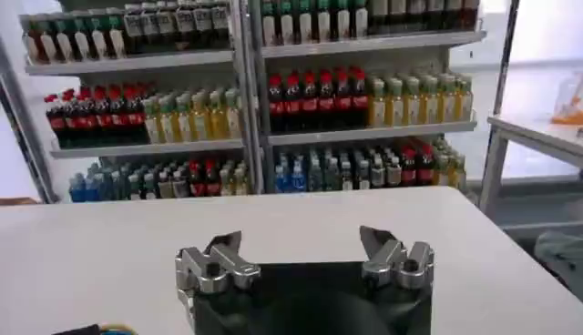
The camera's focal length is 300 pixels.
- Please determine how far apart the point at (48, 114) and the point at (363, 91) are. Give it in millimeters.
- 1355 millimeters
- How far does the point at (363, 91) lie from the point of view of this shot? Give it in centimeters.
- 125.2 centimeters
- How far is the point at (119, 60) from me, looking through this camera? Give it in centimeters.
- 120.9 centimeters
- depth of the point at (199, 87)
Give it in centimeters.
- 147.7 centimeters
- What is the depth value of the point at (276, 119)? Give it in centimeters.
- 129.4 centimeters
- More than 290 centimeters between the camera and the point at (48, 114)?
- no
